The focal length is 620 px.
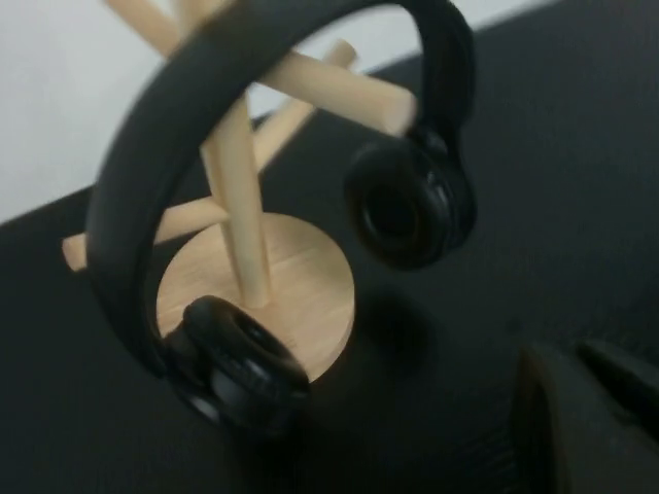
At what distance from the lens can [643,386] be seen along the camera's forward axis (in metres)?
0.094

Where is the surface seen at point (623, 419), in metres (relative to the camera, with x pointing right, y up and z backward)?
(0.039, -0.022, -0.084)

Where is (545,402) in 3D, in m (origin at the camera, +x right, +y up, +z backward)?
(0.032, -0.022, -0.093)

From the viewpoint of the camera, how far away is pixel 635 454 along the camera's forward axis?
0.243 ft

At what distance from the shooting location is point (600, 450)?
0.075 meters

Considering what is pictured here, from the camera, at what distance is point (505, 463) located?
312 mm

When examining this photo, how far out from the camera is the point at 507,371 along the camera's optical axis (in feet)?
1.119

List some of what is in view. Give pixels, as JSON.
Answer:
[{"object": "headband", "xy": [155, 154]}]

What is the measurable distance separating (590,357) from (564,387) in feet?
0.049

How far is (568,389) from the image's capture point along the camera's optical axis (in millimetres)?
92

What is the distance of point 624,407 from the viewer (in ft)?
0.290

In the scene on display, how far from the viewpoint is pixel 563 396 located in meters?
0.090

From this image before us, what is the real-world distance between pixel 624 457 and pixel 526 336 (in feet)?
0.947
